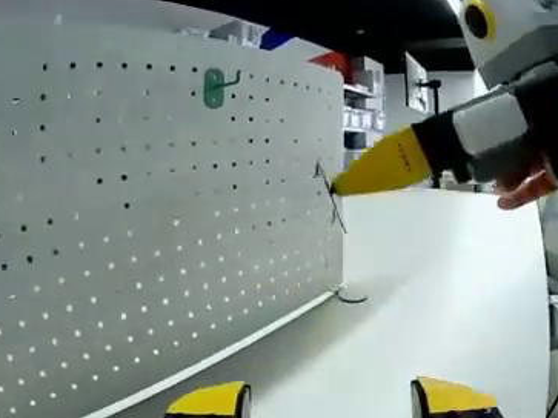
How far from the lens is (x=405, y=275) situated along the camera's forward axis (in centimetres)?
59.1

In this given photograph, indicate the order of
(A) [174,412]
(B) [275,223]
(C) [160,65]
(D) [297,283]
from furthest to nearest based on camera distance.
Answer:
(D) [297,283] > (B) [275,223] > (C) [160,65] > (A) [174,412]

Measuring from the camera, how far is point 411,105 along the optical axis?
1.870 m

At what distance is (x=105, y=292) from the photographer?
0.871 feet

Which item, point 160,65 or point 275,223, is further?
point 275,223

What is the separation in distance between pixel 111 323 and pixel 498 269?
27.29 inches

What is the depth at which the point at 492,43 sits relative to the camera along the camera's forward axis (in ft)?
0.455

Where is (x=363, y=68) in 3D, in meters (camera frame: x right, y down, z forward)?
(1.192, -2.120, 4.431)

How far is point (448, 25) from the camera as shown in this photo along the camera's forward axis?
12.185 feet

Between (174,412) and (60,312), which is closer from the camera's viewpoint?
(174,412)

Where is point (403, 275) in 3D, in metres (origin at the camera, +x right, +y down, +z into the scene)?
(0.240, 0.130, 0.591)

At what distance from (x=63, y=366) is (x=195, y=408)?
25.0 centimetres

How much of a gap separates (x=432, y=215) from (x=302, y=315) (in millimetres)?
851

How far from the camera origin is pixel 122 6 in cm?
226.4

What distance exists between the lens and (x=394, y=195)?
1587 millimetres

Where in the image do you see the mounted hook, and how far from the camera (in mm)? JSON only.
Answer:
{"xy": [214, 88], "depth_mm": 329}

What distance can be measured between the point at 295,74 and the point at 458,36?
5168 mm

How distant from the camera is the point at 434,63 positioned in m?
4.798

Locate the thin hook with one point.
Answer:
(328,186)
